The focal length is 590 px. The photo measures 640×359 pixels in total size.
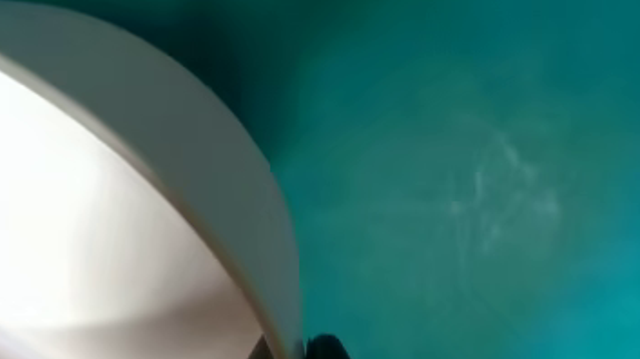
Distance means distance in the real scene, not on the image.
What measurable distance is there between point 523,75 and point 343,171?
4.9 cm

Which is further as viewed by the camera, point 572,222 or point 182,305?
point 572,222

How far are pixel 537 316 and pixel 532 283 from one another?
12 mm

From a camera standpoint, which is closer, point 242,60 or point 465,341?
point 242,60

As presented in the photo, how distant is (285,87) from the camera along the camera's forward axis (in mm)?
142

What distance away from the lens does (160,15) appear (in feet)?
0.45

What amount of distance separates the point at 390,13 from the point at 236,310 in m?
0.07

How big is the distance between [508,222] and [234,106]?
0.08m

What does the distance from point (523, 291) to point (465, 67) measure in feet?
0.22

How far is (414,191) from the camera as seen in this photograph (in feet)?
0.50

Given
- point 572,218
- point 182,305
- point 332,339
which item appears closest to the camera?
point 332,339

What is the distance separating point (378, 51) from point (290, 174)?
39 mm

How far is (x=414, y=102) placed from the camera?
14.0cm

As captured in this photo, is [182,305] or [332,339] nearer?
[332,339]

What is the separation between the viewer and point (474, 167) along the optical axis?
147 mm

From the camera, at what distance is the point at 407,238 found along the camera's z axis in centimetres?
15.9

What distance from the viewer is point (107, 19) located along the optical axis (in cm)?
13.7

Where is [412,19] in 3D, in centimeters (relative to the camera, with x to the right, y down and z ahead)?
(2.1, -3.6, 13.1)

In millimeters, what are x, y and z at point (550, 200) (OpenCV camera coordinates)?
(58, 5, 149)

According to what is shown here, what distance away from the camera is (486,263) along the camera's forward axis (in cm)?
16.1

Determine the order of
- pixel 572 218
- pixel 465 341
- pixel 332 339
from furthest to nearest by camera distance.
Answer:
pixel 465 341
pixel 572 218
pixel 332 339

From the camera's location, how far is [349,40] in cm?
13.4

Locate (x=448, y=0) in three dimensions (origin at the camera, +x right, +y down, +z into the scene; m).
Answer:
(0.028, -0.039, 0.128)
